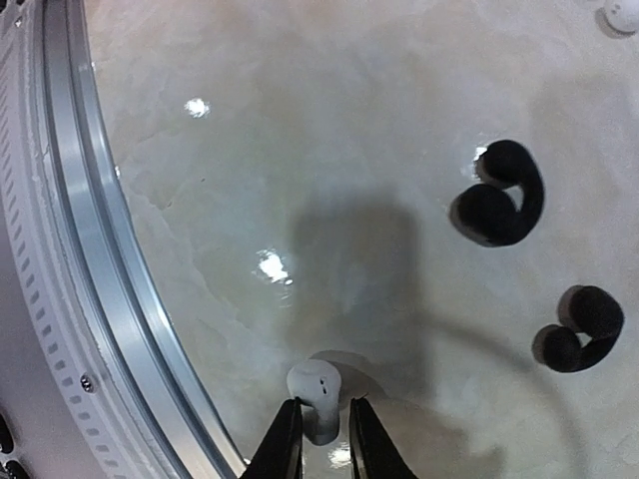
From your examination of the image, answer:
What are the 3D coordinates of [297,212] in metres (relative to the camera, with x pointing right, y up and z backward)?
(-0.007, 0.008, -0.103)

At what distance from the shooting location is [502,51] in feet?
0.26

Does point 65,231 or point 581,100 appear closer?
point 581,100

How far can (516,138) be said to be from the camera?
8.2 cm

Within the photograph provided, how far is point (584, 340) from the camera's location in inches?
2.93

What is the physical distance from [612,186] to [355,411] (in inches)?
3.86

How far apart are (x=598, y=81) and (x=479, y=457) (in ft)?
0.41

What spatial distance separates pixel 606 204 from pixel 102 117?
7.74 inches

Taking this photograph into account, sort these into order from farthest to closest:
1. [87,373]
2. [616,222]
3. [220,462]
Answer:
[87,373] > [220,462] > [616,222]

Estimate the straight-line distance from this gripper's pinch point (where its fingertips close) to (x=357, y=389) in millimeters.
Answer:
14

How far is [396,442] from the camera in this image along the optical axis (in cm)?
9.8

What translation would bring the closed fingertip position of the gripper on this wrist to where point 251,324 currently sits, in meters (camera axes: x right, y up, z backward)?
(-0.025, 0.024, -0.017)

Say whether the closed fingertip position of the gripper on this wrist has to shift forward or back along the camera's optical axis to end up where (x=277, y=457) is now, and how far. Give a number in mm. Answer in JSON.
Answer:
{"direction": "back", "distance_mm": 31}

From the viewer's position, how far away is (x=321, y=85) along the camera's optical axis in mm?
98

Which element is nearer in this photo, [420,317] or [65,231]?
[420,317]

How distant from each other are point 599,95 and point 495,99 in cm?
3.6

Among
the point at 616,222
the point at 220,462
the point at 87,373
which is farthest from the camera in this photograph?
the point at 87,373

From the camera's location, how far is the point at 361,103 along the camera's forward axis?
0.09 metres

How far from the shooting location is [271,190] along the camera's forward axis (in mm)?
105

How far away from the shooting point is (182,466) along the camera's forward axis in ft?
0.42

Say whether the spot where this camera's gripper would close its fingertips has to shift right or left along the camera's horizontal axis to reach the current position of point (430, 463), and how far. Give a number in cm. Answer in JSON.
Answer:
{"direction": "right", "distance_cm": 3.6}

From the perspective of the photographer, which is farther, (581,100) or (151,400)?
(151,400)

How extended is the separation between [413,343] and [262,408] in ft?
0.20

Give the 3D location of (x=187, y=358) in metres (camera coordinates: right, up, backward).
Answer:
(-0.052, -0.047, -0.120)

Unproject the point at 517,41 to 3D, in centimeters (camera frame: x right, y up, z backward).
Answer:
(5.9, 5.9, -7.9)

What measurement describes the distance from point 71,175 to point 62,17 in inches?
4.64

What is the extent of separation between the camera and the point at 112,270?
130mm
